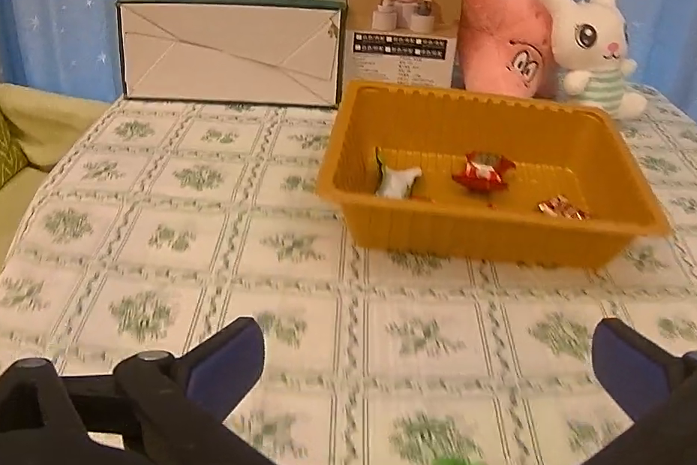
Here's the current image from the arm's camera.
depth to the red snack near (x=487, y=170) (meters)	0.52
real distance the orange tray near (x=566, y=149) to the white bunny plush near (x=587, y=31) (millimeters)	168
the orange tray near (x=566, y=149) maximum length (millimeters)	276
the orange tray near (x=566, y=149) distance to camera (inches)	23
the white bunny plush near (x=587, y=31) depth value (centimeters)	65
